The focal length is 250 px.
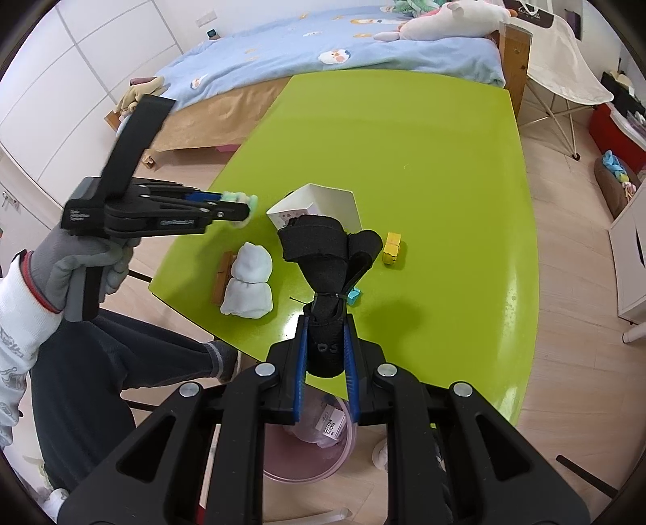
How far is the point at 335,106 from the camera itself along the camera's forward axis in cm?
37.3

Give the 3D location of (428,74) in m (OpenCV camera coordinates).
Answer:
(0.220, -0.389, 0.373)

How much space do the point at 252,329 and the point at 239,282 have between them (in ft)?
0.155

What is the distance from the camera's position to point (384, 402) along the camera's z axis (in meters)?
0.068

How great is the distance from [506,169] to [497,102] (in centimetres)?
20.3

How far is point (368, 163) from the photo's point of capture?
28.7 cm

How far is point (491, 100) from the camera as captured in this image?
0.305m

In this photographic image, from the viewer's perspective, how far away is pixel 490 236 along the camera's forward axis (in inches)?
8.21

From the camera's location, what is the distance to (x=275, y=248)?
0.259 m

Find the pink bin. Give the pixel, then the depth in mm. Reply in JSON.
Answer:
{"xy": [311, 456], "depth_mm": 394}

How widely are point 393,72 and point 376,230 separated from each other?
418 mm

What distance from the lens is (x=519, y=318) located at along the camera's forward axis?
0.170 metres

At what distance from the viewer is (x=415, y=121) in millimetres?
310

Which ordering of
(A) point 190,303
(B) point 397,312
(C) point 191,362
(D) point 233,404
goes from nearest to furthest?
(D) point 233,404 < (B) point 397,312 < (A) point 190,303 < (C) point 191,362

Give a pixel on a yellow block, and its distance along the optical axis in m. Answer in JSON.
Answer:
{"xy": [392, 247], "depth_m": 0.207}

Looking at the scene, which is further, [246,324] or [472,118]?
[472,118]

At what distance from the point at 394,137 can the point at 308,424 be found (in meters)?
0.578

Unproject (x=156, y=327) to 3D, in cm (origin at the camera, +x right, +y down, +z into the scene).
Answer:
(-30.5, 12.0, 37.0)

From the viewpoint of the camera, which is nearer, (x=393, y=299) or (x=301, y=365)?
(x=301, y=365)
